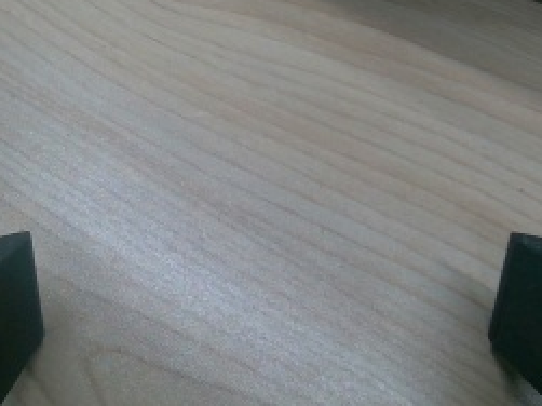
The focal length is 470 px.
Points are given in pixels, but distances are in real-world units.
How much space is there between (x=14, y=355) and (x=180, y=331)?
0.03 metres

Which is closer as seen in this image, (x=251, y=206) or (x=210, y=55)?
(x=251, y=206)

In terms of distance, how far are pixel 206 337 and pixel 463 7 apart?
0.371 feet

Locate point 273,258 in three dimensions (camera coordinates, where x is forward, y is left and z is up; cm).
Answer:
(9.3, 0.0, -1.1)

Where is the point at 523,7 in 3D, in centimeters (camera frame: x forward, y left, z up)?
(13.7, -6.8, 5.3)

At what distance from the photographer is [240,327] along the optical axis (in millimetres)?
85

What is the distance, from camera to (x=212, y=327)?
0.09 m

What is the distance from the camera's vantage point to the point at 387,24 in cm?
13.0

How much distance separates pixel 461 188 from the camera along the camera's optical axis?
0.343 feet

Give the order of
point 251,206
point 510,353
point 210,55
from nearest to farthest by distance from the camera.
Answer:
point 510,353
point 251,206
point 210,55

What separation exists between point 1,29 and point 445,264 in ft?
0.41

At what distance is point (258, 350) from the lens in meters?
0.08

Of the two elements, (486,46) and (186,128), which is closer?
(186,128)

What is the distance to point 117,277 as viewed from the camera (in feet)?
0.29

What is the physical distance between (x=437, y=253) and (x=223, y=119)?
5.4 cm

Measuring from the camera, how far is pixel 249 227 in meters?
0.10

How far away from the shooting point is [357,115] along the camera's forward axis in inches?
4.45

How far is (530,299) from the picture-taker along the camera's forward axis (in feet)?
0.24

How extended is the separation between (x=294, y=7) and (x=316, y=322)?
0.09 m

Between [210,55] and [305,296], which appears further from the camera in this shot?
[210,55]

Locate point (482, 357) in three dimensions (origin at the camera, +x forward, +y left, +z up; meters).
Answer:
(0.086, -0.037, -0.027)

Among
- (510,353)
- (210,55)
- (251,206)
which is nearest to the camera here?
(510,353)

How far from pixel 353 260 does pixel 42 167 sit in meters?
0.07
